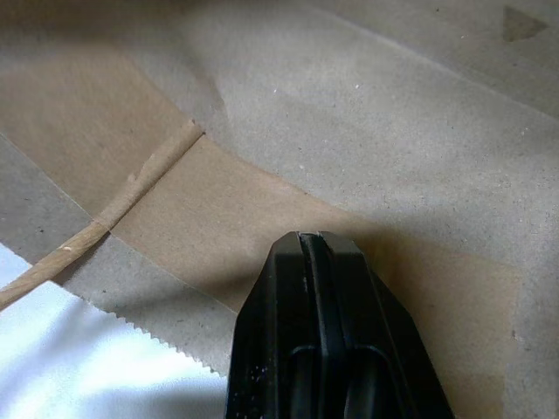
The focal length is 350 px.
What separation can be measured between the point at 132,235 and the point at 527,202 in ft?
0.405

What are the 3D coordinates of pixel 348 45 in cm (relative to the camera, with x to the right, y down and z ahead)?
(2.9, -6.4, 13.2)

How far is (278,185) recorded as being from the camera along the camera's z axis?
0.113 meters

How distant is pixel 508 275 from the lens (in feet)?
0.325

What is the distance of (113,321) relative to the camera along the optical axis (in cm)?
9.3

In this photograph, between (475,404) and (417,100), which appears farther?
(417,100)

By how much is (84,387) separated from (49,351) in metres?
0.014

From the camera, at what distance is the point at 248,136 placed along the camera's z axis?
118mm

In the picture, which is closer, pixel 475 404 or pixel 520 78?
pixel 475 404

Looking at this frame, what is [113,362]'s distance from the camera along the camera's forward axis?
0.297 ft

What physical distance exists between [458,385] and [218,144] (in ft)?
0.328

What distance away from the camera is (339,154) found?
0.116m

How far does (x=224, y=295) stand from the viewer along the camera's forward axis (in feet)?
0.317

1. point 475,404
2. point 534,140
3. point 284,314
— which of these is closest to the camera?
point 284,314

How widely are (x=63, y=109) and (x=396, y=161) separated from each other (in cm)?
11.3

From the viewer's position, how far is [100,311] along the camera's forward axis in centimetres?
9.4

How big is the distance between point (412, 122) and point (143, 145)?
0.092 metres

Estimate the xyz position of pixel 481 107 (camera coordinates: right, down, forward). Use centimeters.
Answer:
(7.5, -3.7, 12.2)

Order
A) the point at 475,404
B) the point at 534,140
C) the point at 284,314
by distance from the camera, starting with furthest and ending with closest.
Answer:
the point at 534,140 > the point at 475,404 > the point at 284,314

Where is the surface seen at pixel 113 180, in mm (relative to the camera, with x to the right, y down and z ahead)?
(-50, -9, 105)

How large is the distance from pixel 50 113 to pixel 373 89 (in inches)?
4.42

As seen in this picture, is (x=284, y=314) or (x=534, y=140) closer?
(x=284, y=314)

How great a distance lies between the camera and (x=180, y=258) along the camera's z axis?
0.323ft
